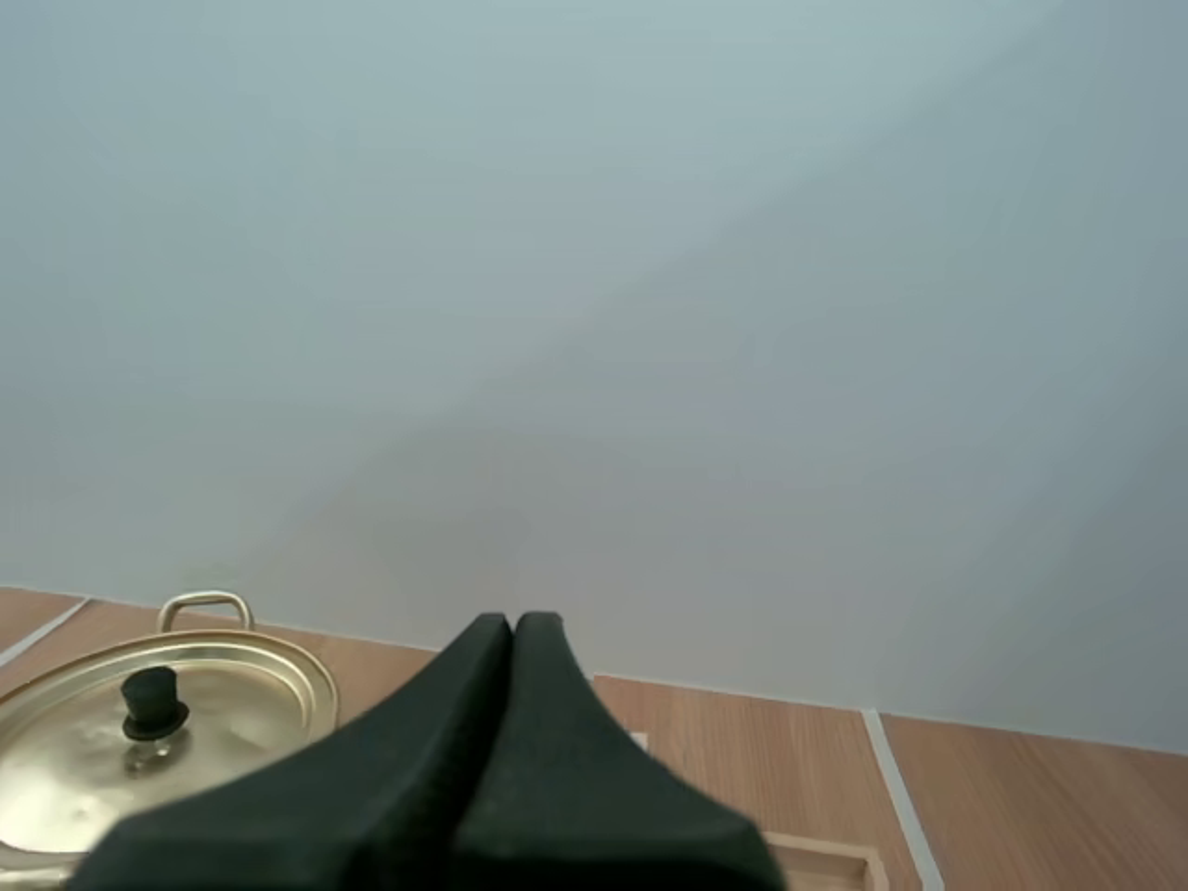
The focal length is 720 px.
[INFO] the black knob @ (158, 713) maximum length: 33 mm
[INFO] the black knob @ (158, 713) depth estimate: 334 mm
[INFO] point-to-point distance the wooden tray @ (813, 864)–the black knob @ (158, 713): 332 mm
